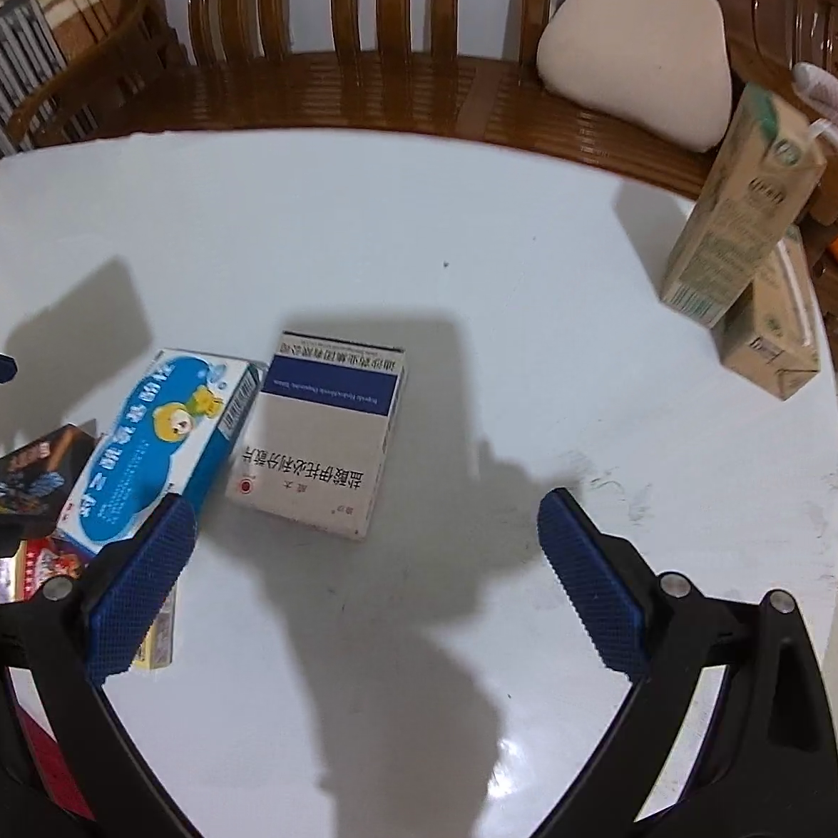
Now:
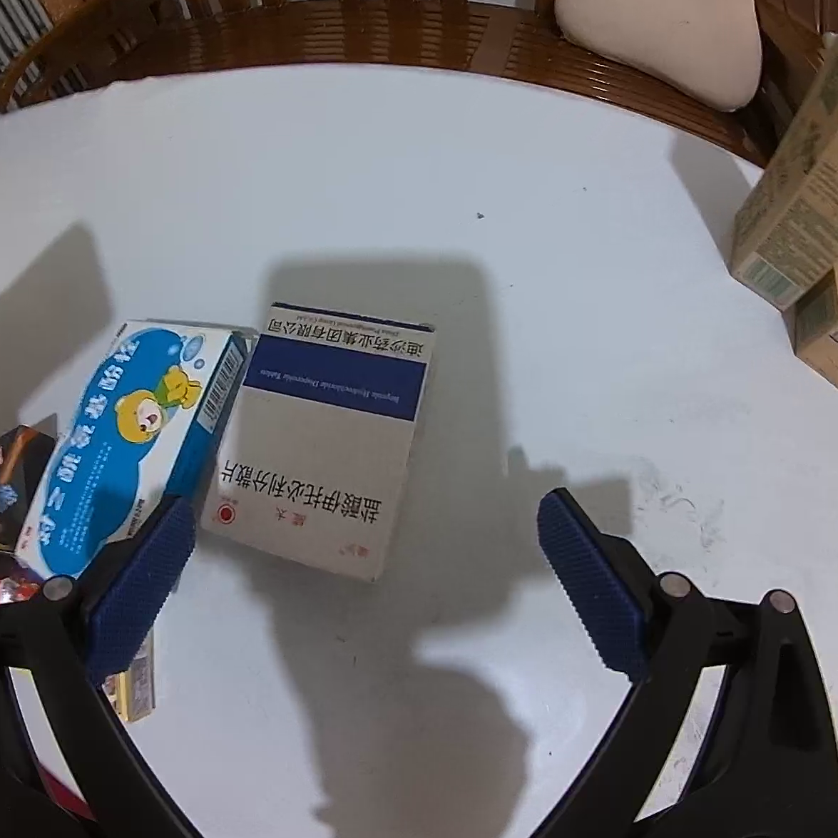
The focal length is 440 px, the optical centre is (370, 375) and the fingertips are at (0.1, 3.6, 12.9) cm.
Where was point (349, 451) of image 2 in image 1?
[339, 438]
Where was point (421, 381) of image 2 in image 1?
[394, 388]
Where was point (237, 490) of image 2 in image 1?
[254, 468]
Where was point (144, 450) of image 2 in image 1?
[175, 447]
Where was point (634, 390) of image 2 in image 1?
[573, 397]
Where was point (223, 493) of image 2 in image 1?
[244, 471]
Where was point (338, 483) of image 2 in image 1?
[331, 461]
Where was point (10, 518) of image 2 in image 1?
[55, 499]
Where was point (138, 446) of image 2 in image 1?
[171, 443]
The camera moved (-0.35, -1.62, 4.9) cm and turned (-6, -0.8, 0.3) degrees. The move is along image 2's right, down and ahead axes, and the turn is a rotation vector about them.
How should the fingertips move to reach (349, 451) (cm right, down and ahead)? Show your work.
Match in image 1: (339, 438)
Lens distortion: small
Corrected for the turn = (339, 438) rotated by (6, 0.8, -0.3) degrees = (346, 392)
Parallax in y = 392 - 451 = -59 px
Pixels from centre = 392 - 375 = 17 px
Depth = (focal length · move down - pixels from centre · move ahead) / parallax = (440 · (-1.62) - 17 · 4.9) / (-59) = (-712.8 - 83.3) / (-59) = -796.1 / (-59) = 13.5 cm
Right of the camera = (x - centre x) · depth / focal length = (349 - 370) · 13.5 / 440 = -0.6 cm
Down from the camera = (y - centre y) · depth / focal length = (451 - 375) · 13.5 / 440 = 2.3 cm
Offset = (right, down, depth) - fingertips = (-0.6, 2.3, 13.5) - (0.1, 3.6, 12.9) = (-0.7, -1.3, 0.6) cm
Between the fingers? maybe
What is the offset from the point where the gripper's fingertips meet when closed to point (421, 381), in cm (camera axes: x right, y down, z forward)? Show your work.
Match in image 1: (394, 388)
Lens distortion: small
Corrected for the turn = (394, 388) rotated by (6, 0.8, -0.3) degrees = (400, 342)
Parallax in y = 342 - 381 = -39 px
Pixels from centre = 342 - 375 = -33 px
Depth = (focal length · move down - pixels from centre · move ahead) / parallax = (440 · (-1.62) - (-33) · 4.9) / (-39) = (-712.8 - (-161.7)) / (-39) = -551.1 / (-39) = 14.1 cm
Right of the camera = (x - centre x) · depth / focal length = (421 - 370) · 14.1 / 440 = 1.6 cm
Down from the camera = (y - centre y) · depth / focal length = (381 - 375) · 14.1 / 440 = 0.2 cm
Offset = (right, down, depth) - fingertips = (1.6, 0.2, 14.1) - (0.1, 3.6, 12.9) = (1.5, -3.4, 1.2) cm
Between the fingers? no
